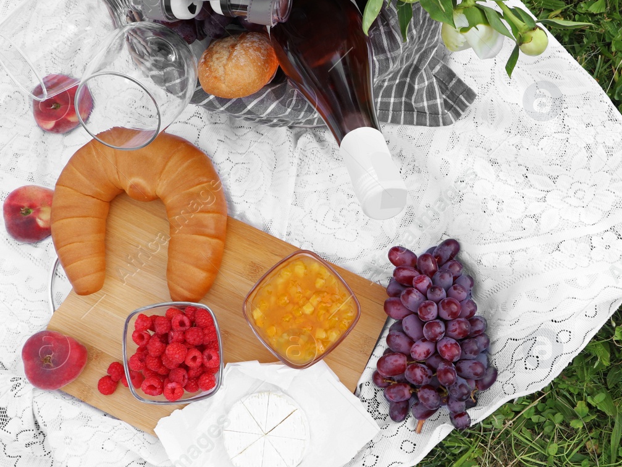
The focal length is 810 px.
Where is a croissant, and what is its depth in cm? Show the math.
Pixel: (146, 184)
Edges: (54, 197), (226, 222)
Apparent span = √((226 - 54)² + (222 - 197)²) = 174 px
Physical span ≈ 18.2 cm
Depth = focal length · physical span / apparent span = 810 · 18.2 / 174 = 84.7 cm
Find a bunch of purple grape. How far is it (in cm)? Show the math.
Pixel: (433, 338)
Edges: (419, 429), (429, 248)
Apparent span = √((429 - 419)² + (429 - 248)²) = 181 px
Physical span ≈ 18.1 cm
Depth = focal length · physical span / apparent span = 810 · 18.1 / 181 = 81.0 cm
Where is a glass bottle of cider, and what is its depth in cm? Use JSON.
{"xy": [340, 90], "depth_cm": 69.0}
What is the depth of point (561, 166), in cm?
87.3
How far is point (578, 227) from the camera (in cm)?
83.7
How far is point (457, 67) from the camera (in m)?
0.882
